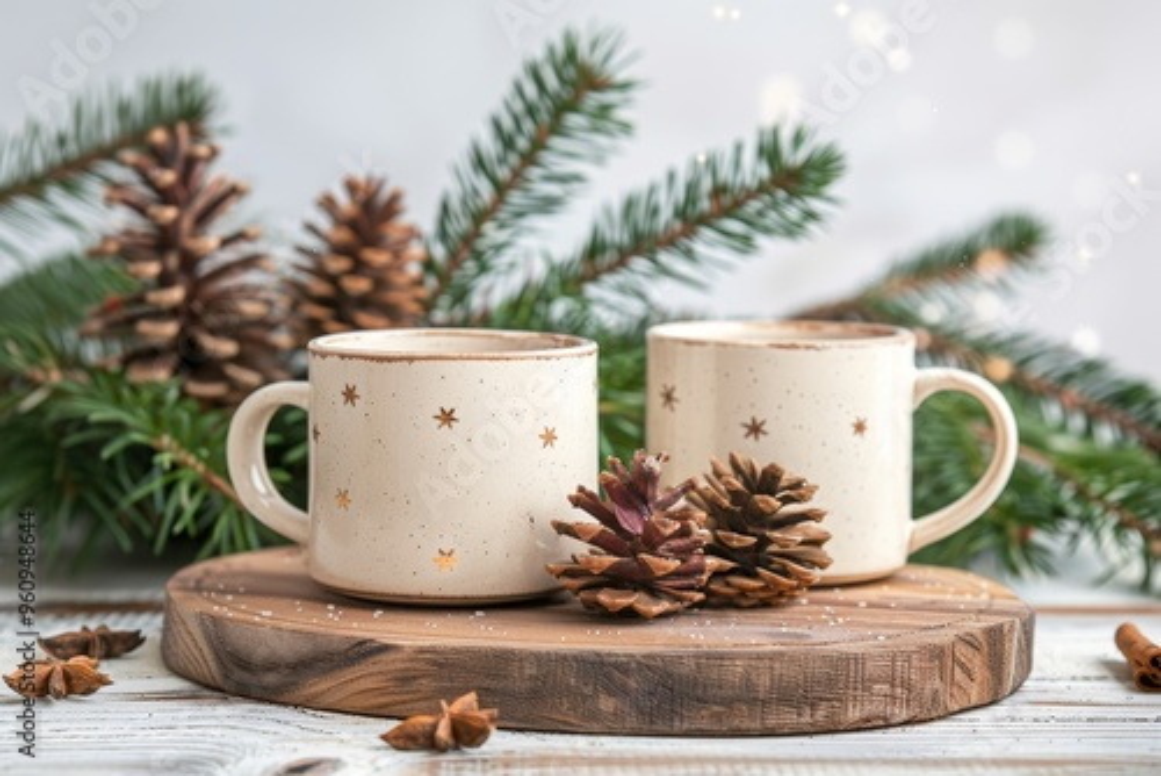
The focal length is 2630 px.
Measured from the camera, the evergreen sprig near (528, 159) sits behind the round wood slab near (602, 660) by 0.24 meters.
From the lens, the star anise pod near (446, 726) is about 0.76 meters away.
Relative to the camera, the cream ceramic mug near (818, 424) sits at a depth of 0.87 meters.
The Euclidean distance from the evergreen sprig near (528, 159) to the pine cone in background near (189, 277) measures 0.14 meters.
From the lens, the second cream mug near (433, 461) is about 0.82 meters away.
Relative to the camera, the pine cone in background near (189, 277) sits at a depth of 0.98 meters.
